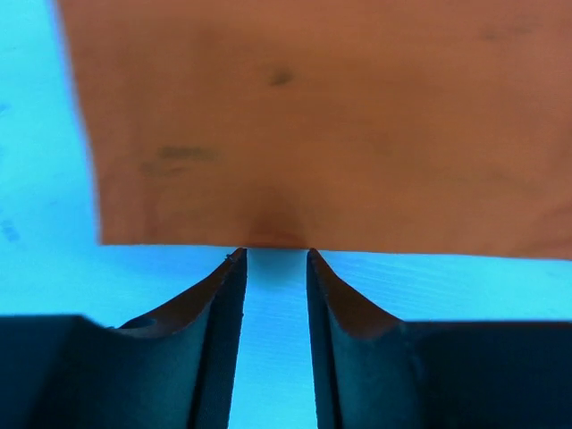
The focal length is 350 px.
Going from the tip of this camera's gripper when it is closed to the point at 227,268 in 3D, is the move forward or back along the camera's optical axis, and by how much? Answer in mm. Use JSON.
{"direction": "back", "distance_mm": 24}

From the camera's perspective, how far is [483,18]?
0.121 m

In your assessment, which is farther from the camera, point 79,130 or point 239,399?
point 239,399

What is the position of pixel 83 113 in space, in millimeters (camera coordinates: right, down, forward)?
(-79, -39, 131)

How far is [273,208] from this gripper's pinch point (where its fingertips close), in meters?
0.028

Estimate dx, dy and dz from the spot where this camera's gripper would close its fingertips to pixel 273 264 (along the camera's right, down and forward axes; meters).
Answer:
(0.000, -0.003, 0.013)

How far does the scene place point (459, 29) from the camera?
0.401 ft

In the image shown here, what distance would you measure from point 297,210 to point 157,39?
83 mm

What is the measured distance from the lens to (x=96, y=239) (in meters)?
0.154

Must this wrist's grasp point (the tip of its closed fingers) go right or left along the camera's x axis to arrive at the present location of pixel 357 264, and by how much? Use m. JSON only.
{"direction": "right", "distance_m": 0.038}

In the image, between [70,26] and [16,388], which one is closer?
[16,388]

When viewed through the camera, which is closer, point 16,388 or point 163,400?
point 16,388

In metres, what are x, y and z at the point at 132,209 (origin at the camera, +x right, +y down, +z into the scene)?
(-0.068, -0.003, 0.148)

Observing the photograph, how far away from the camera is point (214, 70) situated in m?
0.126

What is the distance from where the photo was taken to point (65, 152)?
137 mm

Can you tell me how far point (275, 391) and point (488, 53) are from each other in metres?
0.190

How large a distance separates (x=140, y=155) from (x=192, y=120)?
26 mm

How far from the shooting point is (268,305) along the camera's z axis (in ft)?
0.559

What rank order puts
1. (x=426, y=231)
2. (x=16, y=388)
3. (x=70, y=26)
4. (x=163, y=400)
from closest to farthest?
(x=16, y=388), (x=163, y=400), (x=70, y=26), (x=426, y=231)

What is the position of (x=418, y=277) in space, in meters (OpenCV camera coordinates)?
(0.061, 0.029, 0.166)

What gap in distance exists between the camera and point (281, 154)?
0.140 metres

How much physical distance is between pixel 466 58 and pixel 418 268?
9.0 cm

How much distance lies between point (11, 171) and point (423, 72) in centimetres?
16.6

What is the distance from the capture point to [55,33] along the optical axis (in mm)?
120

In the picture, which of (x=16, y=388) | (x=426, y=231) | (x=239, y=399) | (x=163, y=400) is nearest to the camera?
(x=16, y=388)

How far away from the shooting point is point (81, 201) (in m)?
0.146

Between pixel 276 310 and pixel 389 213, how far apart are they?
0.236 feet
